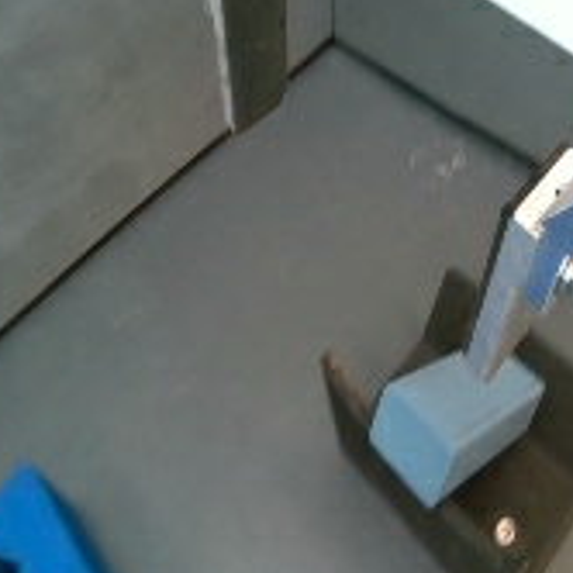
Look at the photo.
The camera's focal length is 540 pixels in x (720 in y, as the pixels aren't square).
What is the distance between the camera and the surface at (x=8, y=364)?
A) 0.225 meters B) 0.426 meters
B
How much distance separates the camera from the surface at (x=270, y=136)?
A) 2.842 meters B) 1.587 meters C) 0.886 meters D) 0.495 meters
D
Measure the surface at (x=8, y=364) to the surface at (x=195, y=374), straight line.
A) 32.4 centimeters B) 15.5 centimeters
B
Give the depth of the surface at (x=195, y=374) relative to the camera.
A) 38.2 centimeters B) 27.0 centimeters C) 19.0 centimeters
A
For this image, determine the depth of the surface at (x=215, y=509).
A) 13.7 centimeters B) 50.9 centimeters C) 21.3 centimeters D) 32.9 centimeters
D
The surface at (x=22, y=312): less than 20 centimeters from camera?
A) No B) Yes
A
